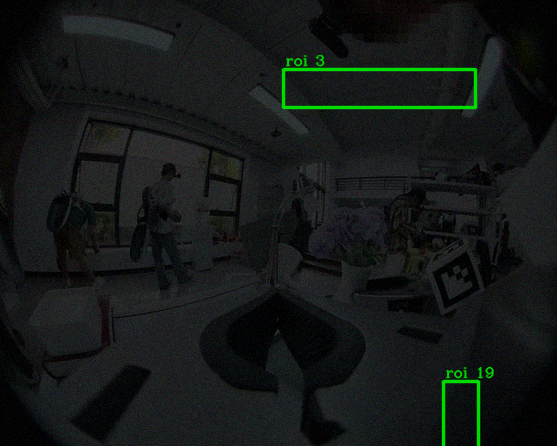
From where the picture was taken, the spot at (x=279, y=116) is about 1.67 meters away.
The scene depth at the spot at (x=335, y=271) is 2.53 meters.
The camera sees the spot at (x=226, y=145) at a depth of 2.71 meters.
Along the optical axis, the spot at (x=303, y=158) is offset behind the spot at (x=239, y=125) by 1.23 meters.
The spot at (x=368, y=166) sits 4.98 meters from the camera.
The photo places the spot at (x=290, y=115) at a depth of 1.64 meters.
